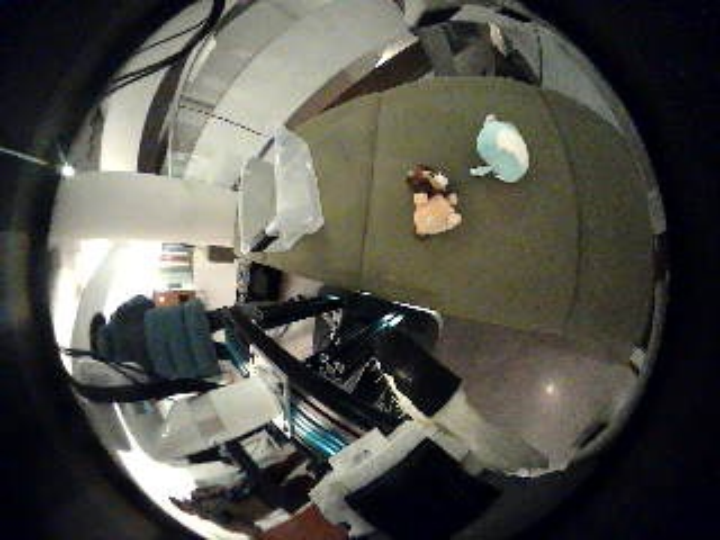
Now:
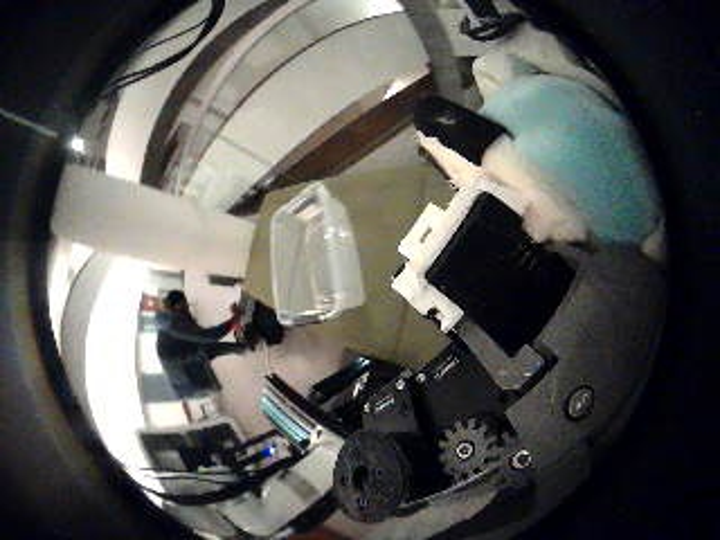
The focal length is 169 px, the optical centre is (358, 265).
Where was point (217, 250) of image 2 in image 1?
[209, 220]
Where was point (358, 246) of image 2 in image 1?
[321, 174]
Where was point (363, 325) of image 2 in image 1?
[326, 252]
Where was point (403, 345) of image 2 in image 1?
[367, 266]
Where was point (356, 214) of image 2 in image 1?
[319, 149]
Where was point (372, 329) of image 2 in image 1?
[335, 254]
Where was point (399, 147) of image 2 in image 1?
hidden
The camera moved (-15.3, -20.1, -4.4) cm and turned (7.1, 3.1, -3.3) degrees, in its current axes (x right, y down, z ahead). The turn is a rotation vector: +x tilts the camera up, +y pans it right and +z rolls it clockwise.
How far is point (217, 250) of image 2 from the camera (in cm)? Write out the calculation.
Same point in image 1: (209, 220)
Lens distortion: too large to triangulate
Depth ≈ 112.6 cm
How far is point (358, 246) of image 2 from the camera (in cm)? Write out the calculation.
Same point in image 1: (321, 174)
Lens distortion: too large to triangulate
Depth ≈ 65.3 cm
